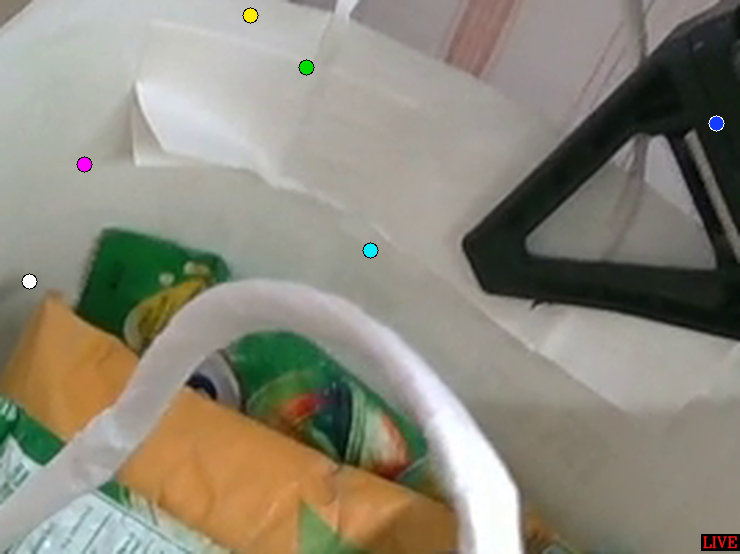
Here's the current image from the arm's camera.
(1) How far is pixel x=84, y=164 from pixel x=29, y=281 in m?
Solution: 0.038 m
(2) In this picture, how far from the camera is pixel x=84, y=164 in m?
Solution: 0.261 m
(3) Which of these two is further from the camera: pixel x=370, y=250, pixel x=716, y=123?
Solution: pixel x=370, y=250
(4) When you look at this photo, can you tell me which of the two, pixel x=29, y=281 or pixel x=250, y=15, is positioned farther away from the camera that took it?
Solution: pixel x=29, y=281
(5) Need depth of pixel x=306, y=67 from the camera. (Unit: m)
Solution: 0.245 m
